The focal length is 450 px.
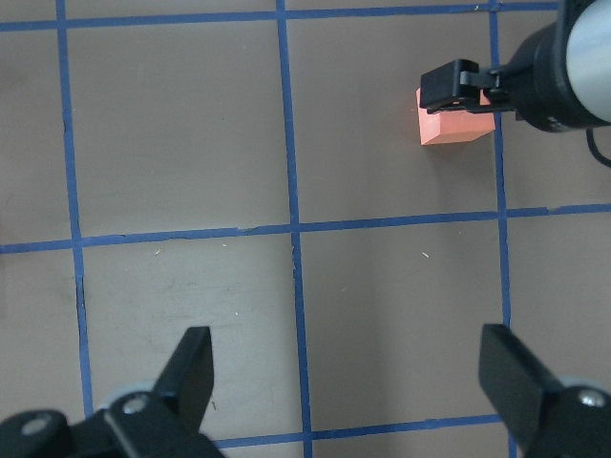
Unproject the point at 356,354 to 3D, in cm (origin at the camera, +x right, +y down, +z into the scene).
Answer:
(4.9, 14.5, 50.9)

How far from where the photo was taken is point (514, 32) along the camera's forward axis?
0.512 metres

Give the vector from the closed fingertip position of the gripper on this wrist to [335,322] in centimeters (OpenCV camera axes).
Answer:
(1.4, 7.0, 34.8)

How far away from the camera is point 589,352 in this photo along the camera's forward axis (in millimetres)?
526

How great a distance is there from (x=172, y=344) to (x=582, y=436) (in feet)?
1.548

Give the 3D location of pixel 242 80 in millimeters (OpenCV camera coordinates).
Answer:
(-79, -163, 496)

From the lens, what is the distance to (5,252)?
48.4 centimetres

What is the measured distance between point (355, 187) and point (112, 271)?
28.5cm

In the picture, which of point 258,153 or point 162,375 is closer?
point 162,375

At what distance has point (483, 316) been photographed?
1.697 feet

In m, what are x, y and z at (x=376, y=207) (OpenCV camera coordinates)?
(0.072, -0.023, 0.507)

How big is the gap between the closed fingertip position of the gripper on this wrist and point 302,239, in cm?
34.5

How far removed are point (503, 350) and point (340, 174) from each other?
0.391 meters

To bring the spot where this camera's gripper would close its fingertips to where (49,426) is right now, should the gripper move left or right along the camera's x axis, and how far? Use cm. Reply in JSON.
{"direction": "left", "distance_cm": 6.5}

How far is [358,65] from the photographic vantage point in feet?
1.650

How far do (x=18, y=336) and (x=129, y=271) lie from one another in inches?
5.48

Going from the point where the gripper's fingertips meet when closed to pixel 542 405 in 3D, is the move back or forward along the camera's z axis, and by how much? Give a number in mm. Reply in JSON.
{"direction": "back", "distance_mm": 54}

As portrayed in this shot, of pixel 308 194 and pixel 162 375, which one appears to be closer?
pixel 162 375

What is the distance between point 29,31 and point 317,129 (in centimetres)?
33.0

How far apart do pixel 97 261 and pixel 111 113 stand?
6.46 inches

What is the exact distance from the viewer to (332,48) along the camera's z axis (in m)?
0.501

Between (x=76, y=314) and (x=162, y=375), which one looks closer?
(x=162, y=375)

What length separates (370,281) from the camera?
508mm

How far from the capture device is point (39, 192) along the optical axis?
0.485 m

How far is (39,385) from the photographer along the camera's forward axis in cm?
48.9
